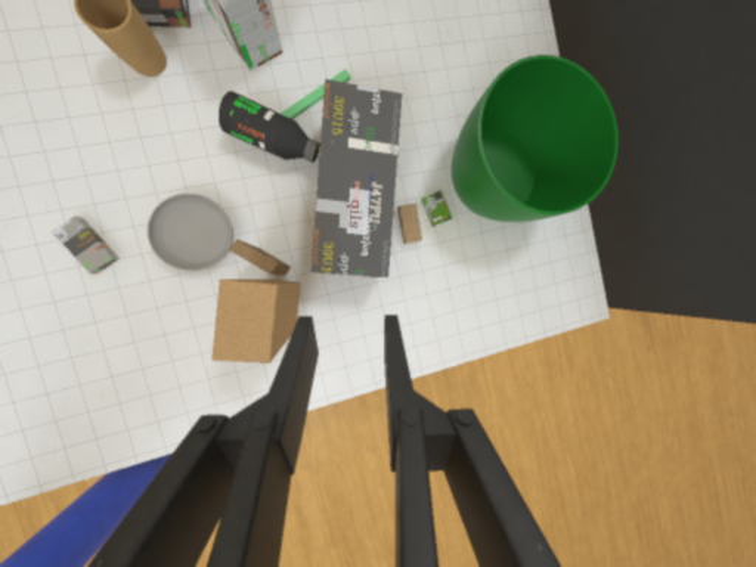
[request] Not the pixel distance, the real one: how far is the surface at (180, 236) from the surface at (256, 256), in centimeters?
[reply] 17 centimetres
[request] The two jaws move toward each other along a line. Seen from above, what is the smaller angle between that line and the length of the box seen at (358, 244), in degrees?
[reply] 85 degrees
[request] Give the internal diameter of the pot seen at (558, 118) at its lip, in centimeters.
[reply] 19 centimetres
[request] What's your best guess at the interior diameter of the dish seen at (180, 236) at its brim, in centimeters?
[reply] 11 centimetres
